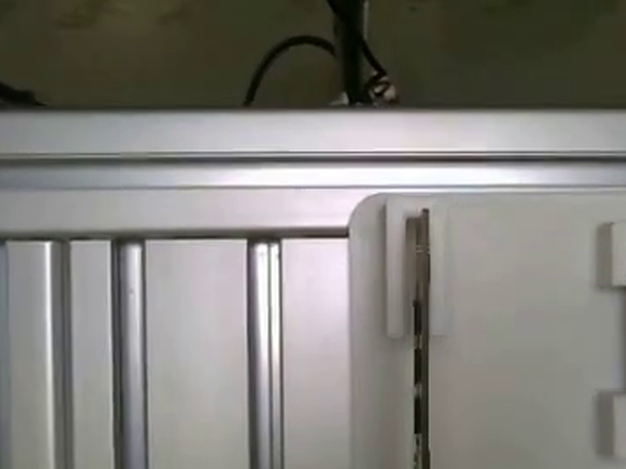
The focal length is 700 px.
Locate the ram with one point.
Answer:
[420, 397]

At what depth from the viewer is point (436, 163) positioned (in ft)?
0.677

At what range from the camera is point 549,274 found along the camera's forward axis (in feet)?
0.629

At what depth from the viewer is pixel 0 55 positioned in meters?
1.128

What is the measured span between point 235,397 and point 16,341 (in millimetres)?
66

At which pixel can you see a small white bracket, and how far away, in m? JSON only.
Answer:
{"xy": [399, 261], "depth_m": 0.183}

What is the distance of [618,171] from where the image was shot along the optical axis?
7.96 inches

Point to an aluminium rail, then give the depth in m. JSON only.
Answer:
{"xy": [163, 159], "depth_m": 0.211}

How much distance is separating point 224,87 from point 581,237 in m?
0.951

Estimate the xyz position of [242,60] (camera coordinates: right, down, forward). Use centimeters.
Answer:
(-10.4, -26.0, 109.9)

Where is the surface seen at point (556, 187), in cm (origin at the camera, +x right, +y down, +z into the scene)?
(7.2, -1.4, 20.2)

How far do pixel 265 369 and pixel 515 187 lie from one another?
0.091 metres

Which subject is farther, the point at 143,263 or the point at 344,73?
the point at 344,73

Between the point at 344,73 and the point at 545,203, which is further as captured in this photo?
the point at 344,73

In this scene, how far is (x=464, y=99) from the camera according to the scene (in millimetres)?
1068

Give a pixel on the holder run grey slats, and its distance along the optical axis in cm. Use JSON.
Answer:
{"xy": [74, 446], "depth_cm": 20.4}

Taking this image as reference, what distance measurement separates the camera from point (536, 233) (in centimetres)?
19.3

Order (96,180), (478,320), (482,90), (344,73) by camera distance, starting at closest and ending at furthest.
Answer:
(478,320)
(96,180)
(344,73)
(482,90)

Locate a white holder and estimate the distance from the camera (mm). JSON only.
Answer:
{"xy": [533, 464], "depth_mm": 185}

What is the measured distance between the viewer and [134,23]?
1.121 m

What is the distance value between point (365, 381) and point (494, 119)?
0.086 metres

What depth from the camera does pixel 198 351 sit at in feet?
0.673
